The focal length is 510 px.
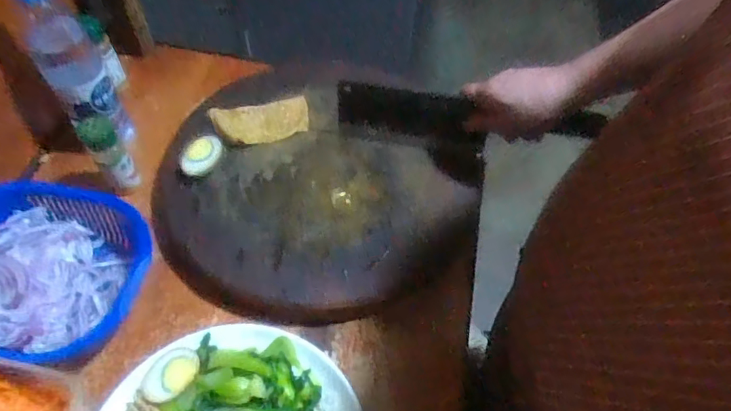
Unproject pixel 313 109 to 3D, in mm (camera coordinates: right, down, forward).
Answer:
(-67, -124, 655)

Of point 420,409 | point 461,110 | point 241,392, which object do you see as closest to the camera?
point 241,392

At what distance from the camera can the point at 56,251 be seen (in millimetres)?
541

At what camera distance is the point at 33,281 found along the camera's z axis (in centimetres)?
51.5

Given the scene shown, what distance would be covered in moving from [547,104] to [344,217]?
243 millimetres

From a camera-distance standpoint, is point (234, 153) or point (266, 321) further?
point (234, 153)

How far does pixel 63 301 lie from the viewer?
0.52 metres

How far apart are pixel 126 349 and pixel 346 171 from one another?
30.2 cm

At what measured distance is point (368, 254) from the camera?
1.804ft

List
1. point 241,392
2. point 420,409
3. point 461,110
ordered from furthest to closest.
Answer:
point 461,110 → point 420,409 → point 241,392

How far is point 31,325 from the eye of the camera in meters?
0.49

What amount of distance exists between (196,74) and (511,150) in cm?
48.8

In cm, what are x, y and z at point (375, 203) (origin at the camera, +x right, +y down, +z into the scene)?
(1.1, -0.2, 58.2)

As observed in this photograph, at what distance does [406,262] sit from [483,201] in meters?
0.12

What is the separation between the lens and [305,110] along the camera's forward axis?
0.65 metres

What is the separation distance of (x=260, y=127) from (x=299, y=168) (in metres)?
0.07

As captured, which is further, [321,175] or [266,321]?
[321,175]

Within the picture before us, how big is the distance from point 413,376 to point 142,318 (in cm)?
28.9

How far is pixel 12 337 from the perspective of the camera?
18.98 inches

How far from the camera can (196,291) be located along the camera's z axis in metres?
0.55

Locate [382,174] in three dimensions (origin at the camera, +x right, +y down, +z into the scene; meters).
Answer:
(0.021, -0.037, 0.603)

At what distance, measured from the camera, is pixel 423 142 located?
0.61 metres
